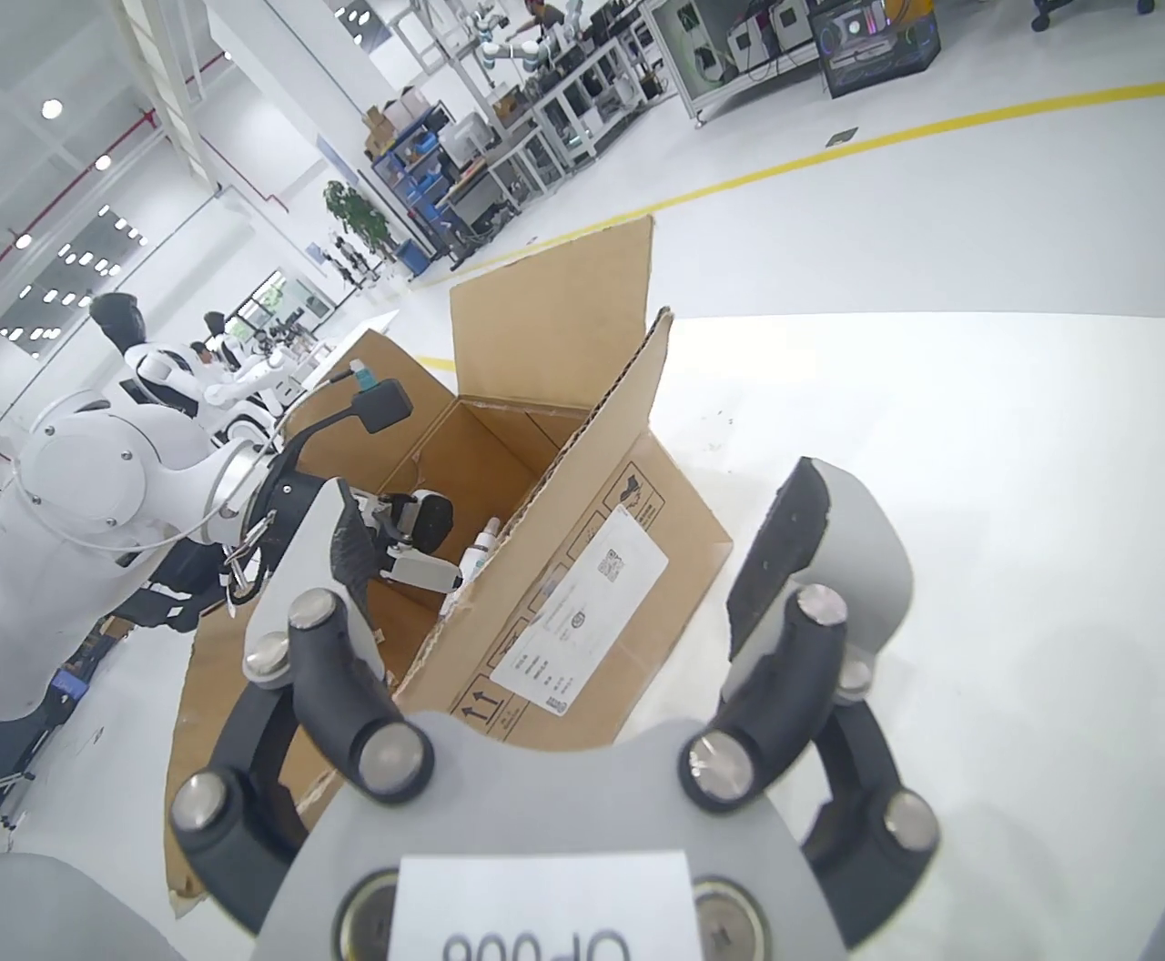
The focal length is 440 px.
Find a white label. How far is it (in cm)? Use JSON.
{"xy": [556, 655], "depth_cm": 26.8}
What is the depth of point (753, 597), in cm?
9.4
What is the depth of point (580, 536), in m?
0.255
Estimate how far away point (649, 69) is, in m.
4.388
